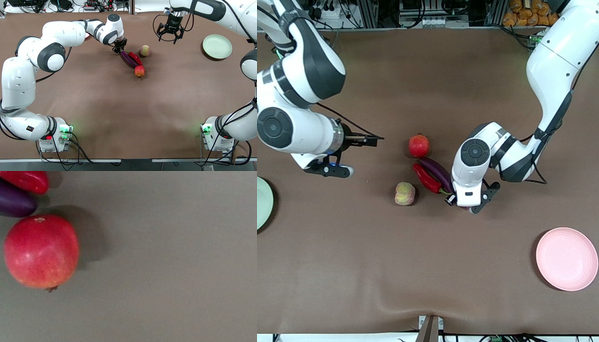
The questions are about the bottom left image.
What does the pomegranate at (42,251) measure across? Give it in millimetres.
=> Best guess: 77 millimetres.
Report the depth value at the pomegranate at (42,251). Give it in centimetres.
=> Close to 38.0 centimetres.
